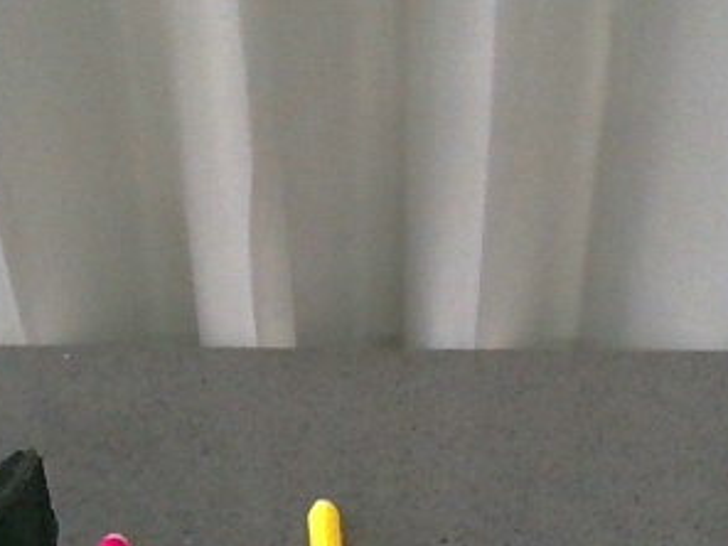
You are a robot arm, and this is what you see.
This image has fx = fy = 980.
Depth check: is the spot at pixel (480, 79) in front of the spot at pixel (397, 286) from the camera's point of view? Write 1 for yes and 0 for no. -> 1
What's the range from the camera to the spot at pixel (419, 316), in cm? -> ~65.3 cm
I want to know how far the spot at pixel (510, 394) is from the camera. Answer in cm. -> ~60.2 cm
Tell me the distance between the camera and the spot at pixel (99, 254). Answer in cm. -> ~65.6 cm
